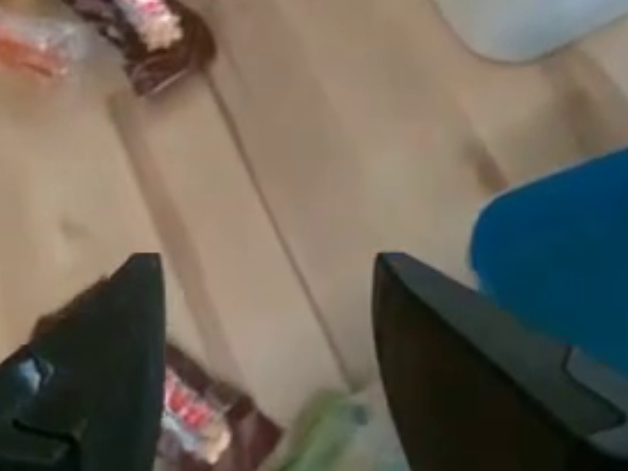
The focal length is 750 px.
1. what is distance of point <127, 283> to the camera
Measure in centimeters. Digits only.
9.2
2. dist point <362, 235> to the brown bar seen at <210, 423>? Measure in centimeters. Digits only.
9.0
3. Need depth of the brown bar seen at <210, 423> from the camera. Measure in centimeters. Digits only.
27.4
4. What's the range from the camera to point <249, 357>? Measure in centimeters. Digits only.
28.8
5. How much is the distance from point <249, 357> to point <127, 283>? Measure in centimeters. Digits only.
20.0
